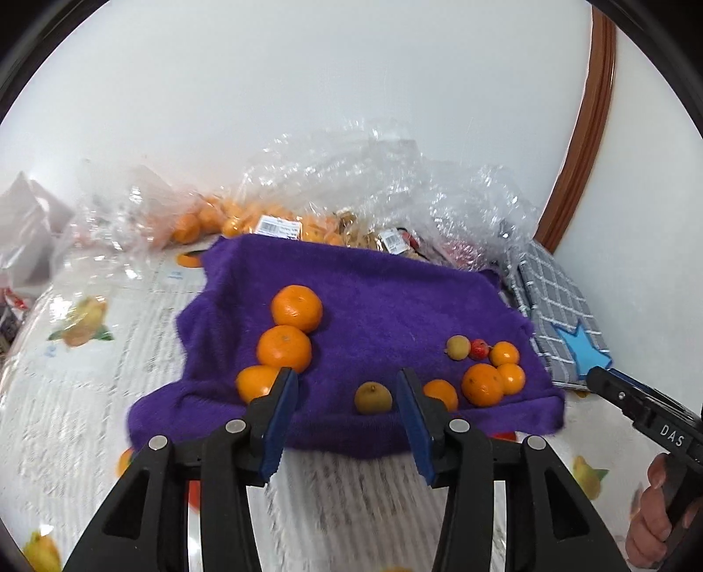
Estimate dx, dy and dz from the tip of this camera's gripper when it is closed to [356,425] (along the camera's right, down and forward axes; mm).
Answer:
(5, 37, 19)

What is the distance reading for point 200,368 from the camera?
0.504 ft

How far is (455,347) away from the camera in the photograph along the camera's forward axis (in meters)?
0.249

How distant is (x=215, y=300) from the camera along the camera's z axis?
19.5 centimetres

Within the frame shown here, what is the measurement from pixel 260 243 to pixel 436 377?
226 millimetres

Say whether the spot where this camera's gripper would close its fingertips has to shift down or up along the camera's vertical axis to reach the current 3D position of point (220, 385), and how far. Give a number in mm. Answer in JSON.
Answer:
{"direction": "down", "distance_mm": 19}

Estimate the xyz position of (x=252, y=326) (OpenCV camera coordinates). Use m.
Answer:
(-0.084, 0.019, 0.228)

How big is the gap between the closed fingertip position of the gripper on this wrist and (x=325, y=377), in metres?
0.082

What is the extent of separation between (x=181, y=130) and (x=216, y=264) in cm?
25.7

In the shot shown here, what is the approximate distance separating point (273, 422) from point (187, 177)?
1.386 feet

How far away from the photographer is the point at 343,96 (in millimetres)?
320

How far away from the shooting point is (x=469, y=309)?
0.326 m

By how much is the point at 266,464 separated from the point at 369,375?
0.158 meters

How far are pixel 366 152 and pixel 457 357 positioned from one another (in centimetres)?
31.2

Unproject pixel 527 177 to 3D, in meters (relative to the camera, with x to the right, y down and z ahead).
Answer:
(0.413, -0.292, 0.469)

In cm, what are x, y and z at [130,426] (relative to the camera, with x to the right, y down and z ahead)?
(-13.6, 7.6, 11.6)

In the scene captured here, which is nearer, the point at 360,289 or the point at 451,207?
the point at 360,289

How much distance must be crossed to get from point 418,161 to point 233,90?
0.307 m

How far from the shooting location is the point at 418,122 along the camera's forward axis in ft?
1.206

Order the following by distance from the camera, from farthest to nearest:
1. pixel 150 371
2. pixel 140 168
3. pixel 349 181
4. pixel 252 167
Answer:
pixel 349 181, pixel 252 167, pixel 140 168, pixel 150 371

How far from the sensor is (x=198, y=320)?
7.00 inches

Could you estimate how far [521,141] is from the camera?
16.04 inches

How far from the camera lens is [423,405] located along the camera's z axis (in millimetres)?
88

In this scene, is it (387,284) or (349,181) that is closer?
(387,284)

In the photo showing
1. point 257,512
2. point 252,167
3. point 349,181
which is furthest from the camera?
point 349,181

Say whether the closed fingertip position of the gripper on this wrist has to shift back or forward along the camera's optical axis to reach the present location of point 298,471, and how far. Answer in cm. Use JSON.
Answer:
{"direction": "forward", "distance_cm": 2.0}
